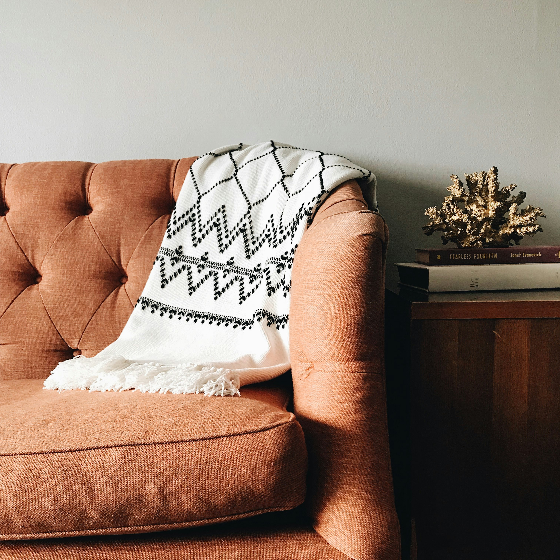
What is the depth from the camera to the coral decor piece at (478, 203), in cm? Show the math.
Edges: (425, 215), (545, 215)
Actual span across the view ≈ 26.9 cm
Apparent span = 545 - 425 = 120 px
Focal length ≈ 440 px
Depth = focal length · actual span / apparent span = 440 · 26.9 / 120 = 98.6 cm
